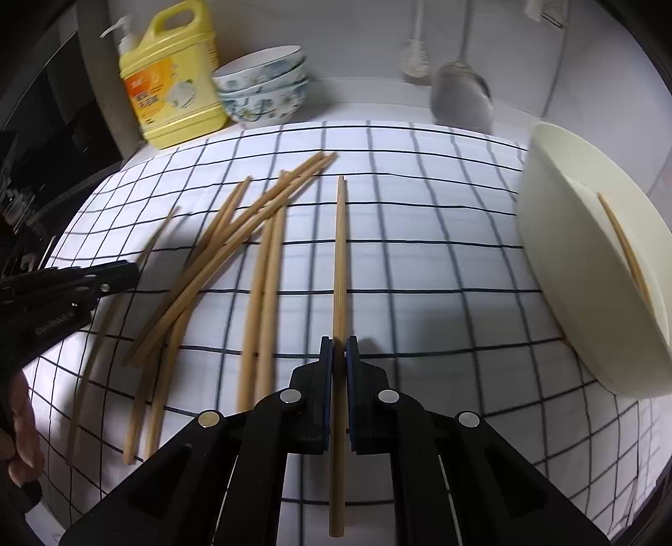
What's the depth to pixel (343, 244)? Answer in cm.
Its depth is about 16.8 centimetres.
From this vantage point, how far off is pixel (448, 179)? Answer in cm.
Estimated at 21.2 centimetres.
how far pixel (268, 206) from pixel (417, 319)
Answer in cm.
The distance is about 13.5 centimetres.
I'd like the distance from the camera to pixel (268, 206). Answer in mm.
Close to 187 millimetres.
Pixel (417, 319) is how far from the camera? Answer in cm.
Maybe 14.2 centimetres.
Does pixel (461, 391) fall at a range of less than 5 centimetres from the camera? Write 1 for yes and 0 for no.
0
